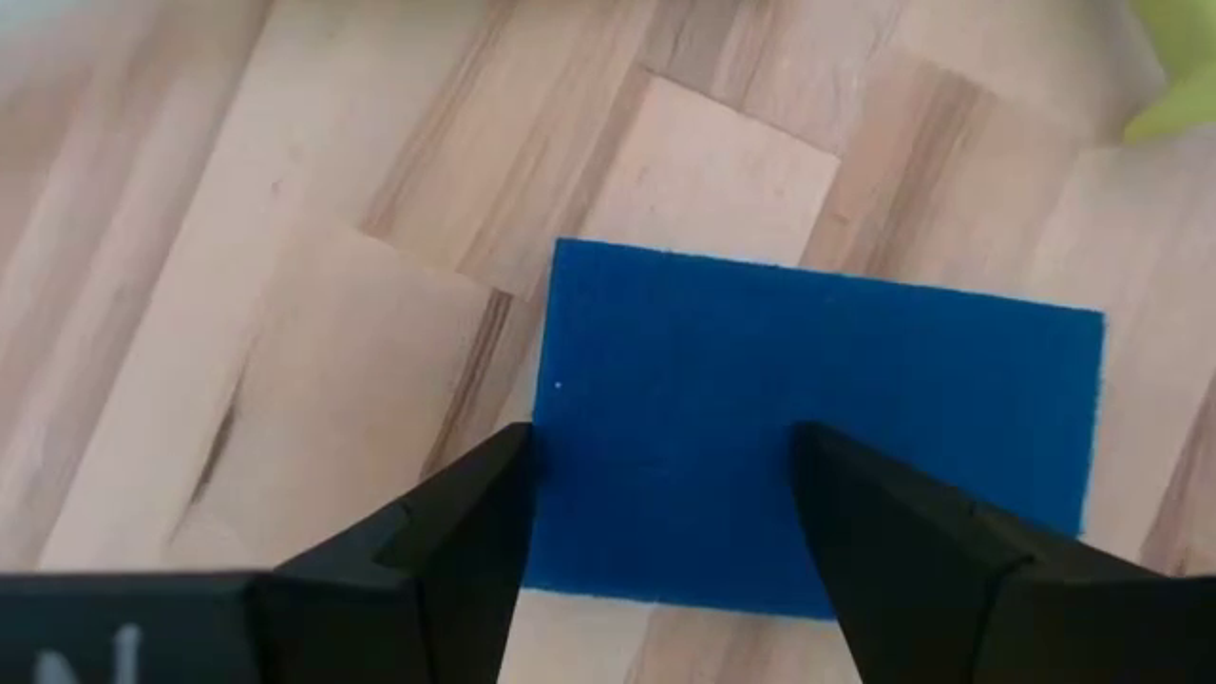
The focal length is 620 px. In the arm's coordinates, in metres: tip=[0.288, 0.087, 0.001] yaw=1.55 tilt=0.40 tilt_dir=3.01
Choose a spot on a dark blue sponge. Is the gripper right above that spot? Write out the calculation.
Dark blue sponge: at (707, 350)
Spot straight below the gripper: (669, 454)
Error right in the picture ≈ 0.008 m
Error up in the picture ≈ 0.019 m
Picture right, in the arm's axes = (cos(yaw), sin(yaw)) = (cos(1.55), sin(1.55)) = (0.021, 1.000)
Picture up, in the arm's axes = (-sin(yaw), cos(yaw)) = (-1.000, 0.021)
Move = error right × picture right + error up × picture up = 0.008 × (0.021, 1.000) + 0.019 × (-1.000, 0.021) = (-0.019, 0.008) m
New position = tip + move = (0.288, 0.087) + (-0.019, 0.008) = (0.269, 0.095) m
Length of the move = √((-0.019)² + 0.008²) = 0.021 m
Lined up (within 0.02 m)? 0.021 ≥ 0.02, so no
